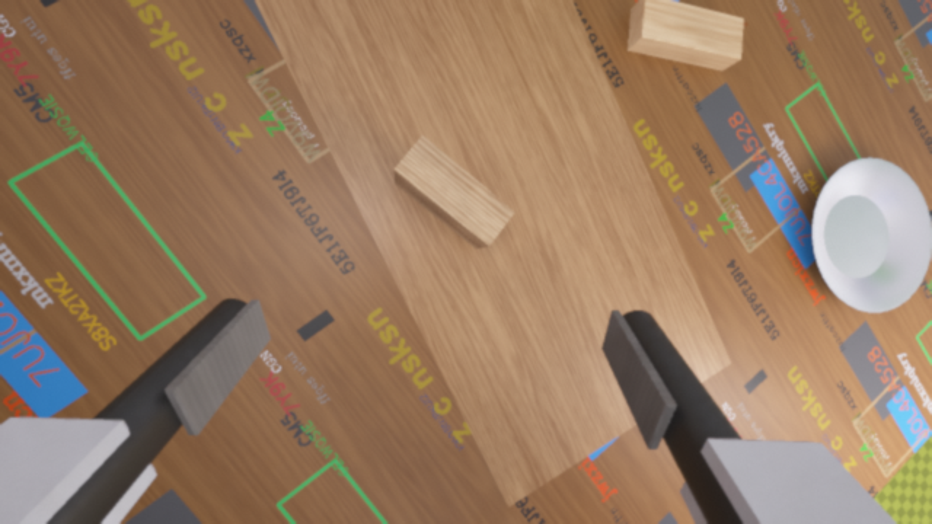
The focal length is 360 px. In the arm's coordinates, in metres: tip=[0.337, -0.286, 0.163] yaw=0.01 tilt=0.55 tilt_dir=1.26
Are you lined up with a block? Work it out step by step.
Block: pixel (452, 194)
Spot straight below the gripper: (414, 290)
Gap right in the image ≈ 0.022 m
Gap up in the image ≈ 0.070 m
Image right, in the arm's axes = (cos(yaw), sin(yaw)) = (cos(0.01), sin(0.01)) = (1.000, 0.010)
Image up, in the arm's axes = (-sin(yaw), cos(yaw)) = (-0.010, 1.000)
Move = gap right · image right + gap up · image up = 0.022 · (1.000, 0.010) + 0.070 · (-0.010, 1.000) = (0.021, 0.070) m
New position = tip + move = (0.337, -0.286) + (0.021, 0.070) = (0.358, -0.216) m
Distance to move = √(0.021² + 0.070²) = 0.073 m
Lined up (within 0.02 m)? 0.073 ≥ 0.02, so no
